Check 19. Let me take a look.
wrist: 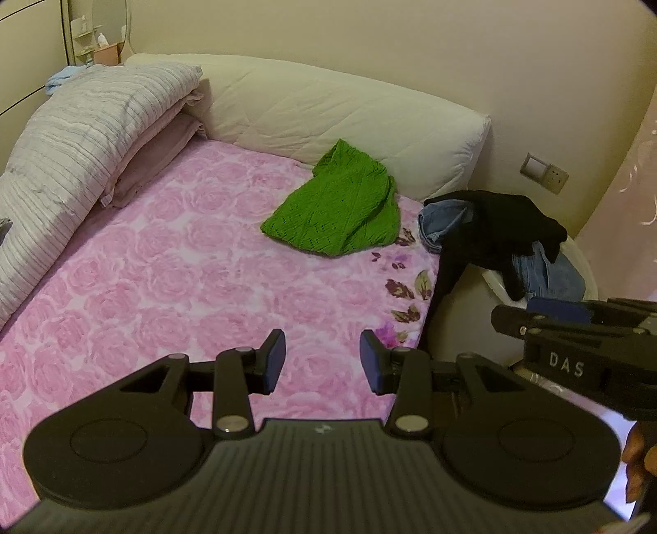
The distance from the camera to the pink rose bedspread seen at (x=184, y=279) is 60.0cm.
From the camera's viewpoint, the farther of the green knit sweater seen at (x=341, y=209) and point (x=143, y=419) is the green knit sweater seen at (x=341, y=209).
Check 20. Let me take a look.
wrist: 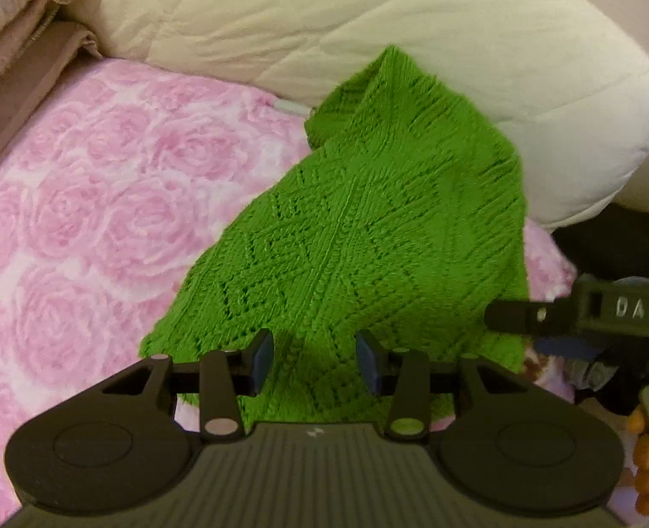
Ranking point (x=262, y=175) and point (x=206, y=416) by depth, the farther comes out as point (x=262, y=175).
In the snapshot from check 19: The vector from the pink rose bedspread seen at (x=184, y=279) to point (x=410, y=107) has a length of 72.2cm.
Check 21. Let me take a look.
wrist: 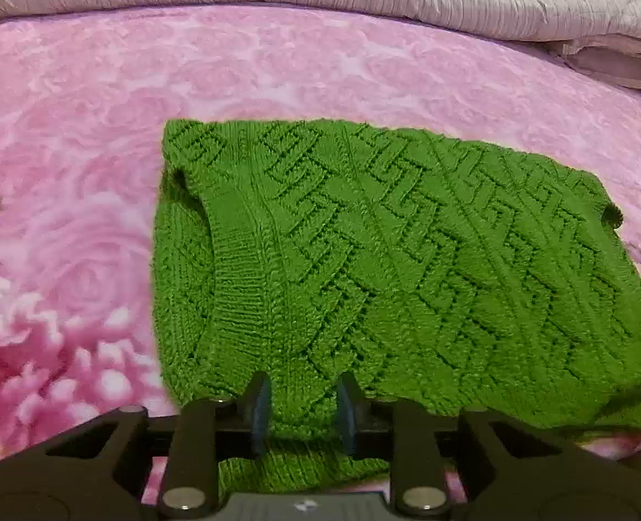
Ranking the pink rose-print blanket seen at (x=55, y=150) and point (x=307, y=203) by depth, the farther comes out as the pink rose-print blanket seen at (x=55, y=150).
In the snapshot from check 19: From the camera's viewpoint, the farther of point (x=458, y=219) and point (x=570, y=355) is point (x=458, y=219).
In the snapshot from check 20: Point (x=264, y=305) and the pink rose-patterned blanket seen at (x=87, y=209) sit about 21.4cm from each other.
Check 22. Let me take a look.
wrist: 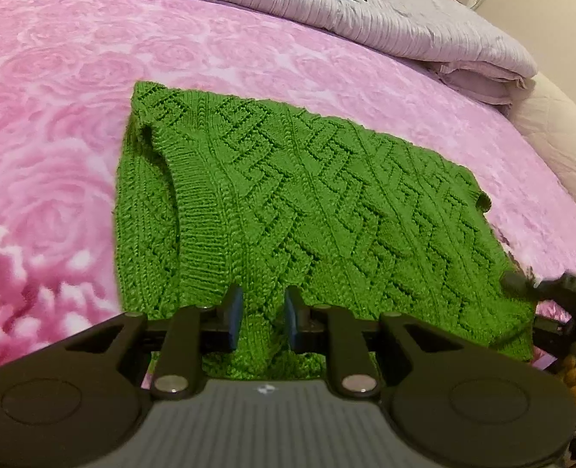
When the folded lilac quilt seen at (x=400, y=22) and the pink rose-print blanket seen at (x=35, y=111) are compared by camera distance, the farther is the folded lilac quilt.
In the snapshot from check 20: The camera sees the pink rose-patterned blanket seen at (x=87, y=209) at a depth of 24.5cm.
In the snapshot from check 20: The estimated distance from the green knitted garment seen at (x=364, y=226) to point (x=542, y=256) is 27.0cm.
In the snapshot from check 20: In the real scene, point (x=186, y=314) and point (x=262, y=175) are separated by 14.8cm, point to point.
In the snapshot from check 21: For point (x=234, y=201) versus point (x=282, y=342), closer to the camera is point (x=282, y=342).
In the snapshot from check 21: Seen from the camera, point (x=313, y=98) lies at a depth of 43.1cm.
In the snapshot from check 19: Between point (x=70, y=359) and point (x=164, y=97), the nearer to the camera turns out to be point (x=70, y=359).
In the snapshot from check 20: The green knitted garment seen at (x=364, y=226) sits 22.7cm from the camera.
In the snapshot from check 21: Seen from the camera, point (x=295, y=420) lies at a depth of 16.4cm.
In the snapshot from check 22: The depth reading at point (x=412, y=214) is 25.5cm.
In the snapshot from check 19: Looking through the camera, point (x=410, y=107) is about 74.1cm away.
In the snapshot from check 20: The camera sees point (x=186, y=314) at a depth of 20.4cm.
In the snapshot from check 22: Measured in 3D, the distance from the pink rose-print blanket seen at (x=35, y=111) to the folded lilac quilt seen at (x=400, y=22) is 87.0cm.
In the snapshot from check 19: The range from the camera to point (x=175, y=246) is 65.5cm.
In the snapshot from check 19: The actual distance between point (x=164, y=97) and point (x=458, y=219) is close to 88.0cm.
